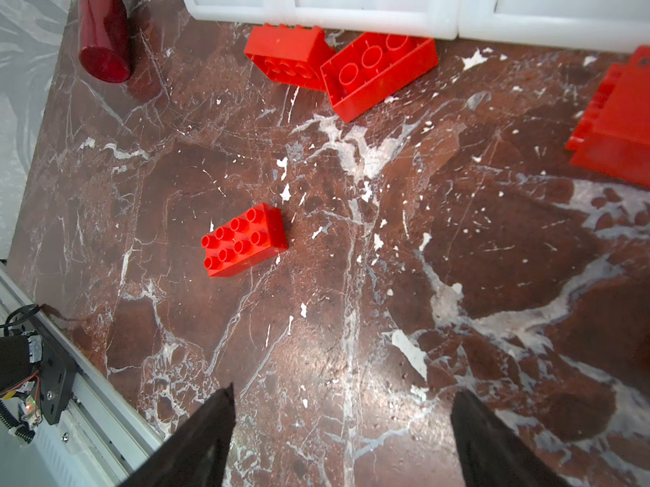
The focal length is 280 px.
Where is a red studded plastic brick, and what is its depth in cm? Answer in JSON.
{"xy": [291, 53], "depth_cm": 17.9}
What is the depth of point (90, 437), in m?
0.293
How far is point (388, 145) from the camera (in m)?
0.174
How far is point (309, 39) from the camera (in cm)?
17.2
